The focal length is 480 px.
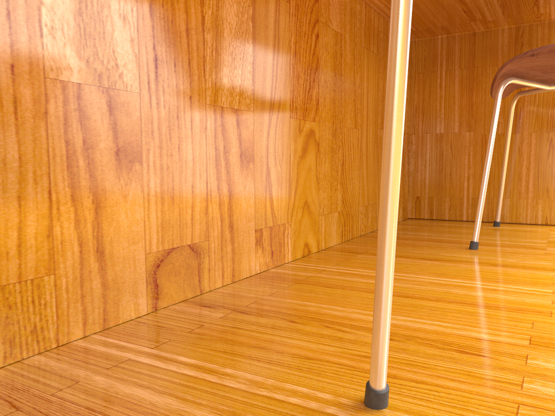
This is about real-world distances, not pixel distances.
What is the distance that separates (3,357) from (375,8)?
1.10 meters

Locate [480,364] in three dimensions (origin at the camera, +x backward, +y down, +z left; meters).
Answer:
(-0.42, 0.14, -0.18)

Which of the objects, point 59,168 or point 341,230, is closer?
point 59,168

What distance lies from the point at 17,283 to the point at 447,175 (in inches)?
50.7

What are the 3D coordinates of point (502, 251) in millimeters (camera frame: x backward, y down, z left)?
(-953, 86, -445)

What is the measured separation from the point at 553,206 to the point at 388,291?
122 centimetres

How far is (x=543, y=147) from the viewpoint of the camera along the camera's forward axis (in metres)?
1.33

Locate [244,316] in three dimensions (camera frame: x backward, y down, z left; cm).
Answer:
(-56, 13, 4)

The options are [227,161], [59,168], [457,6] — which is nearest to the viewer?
[59,168]

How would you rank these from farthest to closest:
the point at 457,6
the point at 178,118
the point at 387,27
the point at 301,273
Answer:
the point at 387,27 > the point at 457,6 > the point at 301,273 > the point at 178,118

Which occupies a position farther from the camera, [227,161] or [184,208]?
[227,161]

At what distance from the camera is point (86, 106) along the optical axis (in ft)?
1.60

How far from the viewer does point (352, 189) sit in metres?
1.11

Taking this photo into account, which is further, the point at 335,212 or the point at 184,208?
the point at 335,212

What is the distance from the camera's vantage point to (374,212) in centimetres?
125

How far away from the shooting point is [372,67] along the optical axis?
3.93 ft

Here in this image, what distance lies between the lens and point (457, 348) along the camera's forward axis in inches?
17.9

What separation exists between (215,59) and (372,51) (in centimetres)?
65

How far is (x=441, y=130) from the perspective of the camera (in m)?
1.46

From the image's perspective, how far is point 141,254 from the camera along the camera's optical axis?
0.56 metres

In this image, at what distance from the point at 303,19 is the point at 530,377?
2.30 ft

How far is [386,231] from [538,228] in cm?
116

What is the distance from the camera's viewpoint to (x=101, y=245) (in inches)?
20.0
